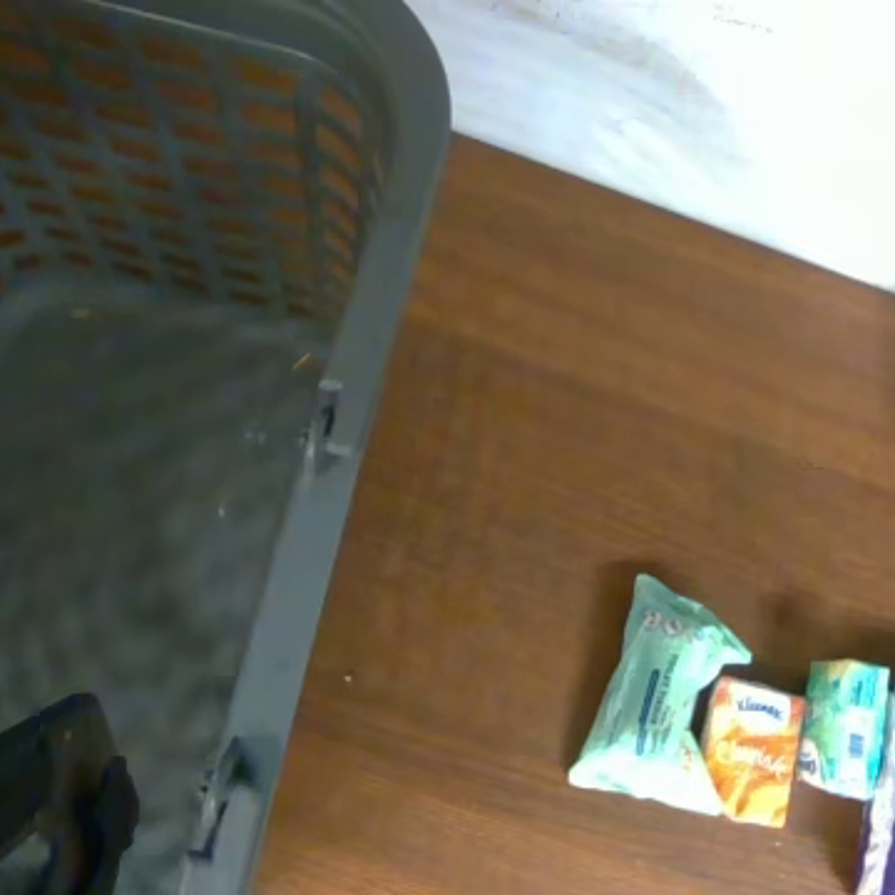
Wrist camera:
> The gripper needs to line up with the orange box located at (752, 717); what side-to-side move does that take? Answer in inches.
5.4 in right
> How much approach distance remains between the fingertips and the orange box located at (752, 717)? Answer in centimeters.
28.8 cm
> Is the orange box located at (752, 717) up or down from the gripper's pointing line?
down
